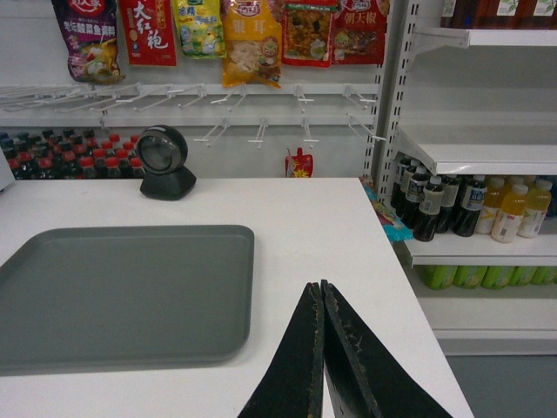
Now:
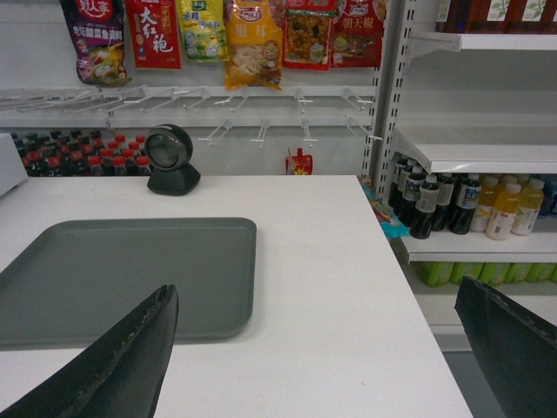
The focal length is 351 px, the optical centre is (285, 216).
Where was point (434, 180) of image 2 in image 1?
[439, 181]
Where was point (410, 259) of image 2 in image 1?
[413, 262]
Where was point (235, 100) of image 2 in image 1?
[233, 98]
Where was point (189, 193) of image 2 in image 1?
[184, 198]
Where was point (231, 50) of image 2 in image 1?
[228, 46]
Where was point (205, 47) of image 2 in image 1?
[202, 43]
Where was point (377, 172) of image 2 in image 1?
[379, 172]
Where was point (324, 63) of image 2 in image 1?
[325, 59]
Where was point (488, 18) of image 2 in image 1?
[498, 13]
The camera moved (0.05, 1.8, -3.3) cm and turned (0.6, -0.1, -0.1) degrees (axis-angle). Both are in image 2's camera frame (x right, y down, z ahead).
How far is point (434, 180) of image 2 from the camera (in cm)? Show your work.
Match in image 1: (439, 181)
Lens distortion: small
Corrected for the turn = (439, 181) rotated by (-0.6, 0.1, 0.1) degrees = (440, 185)
Disparity in x = 440 - 434 = 6 px, too small to triangulate
Depth ~ 104.6 cm
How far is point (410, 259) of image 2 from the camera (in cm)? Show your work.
Match in image 1: (413, 262)
Lens distortion: small
Corrected for the turn = (413, 262) rotated by (-0.6, 0.1, 0.1) degrees = (414, 266)
Disparity in y = 266 - 259 = 7 px, too small to triangulate
Depth ~ 107.9 cm
